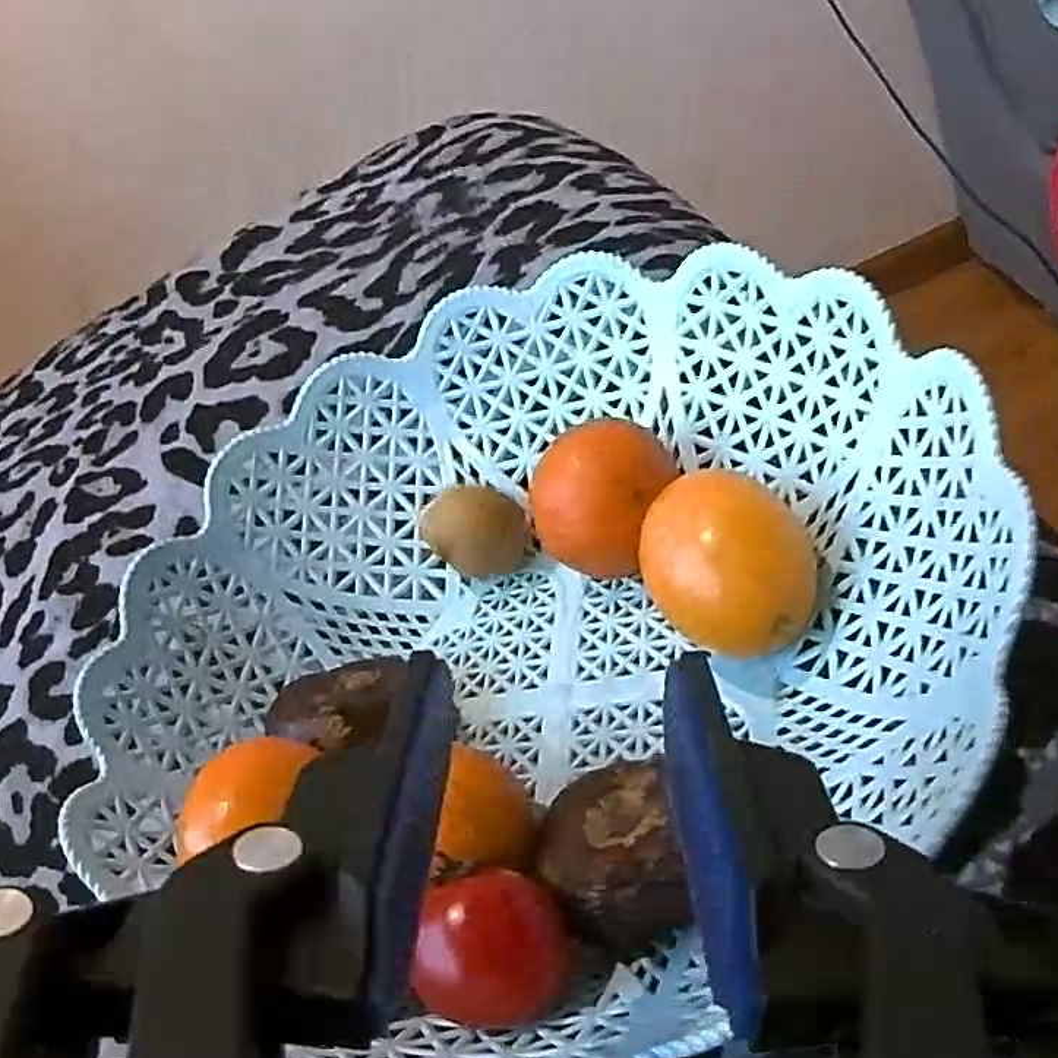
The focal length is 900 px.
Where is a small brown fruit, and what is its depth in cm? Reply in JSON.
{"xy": [476, 529], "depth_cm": 23.6}
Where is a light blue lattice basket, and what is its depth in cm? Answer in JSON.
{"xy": [748, 362], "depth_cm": 22.9}
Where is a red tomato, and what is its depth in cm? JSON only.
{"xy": [488, 944], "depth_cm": 13.3}
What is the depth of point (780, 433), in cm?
22.2
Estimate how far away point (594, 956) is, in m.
0.15
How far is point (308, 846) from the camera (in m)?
0.08
